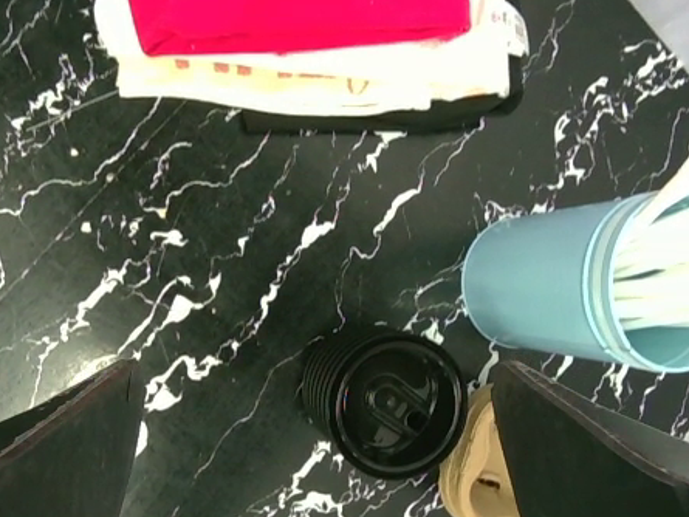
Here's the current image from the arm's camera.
### Edge to edge, how wide is the dark cup near <384, 390> (centimetres)?
10.6 centimeters.

### What depth would a depth sensor at the camera report for the dark cup near <384, 390> (centimetres)?
38.1 centimeters.

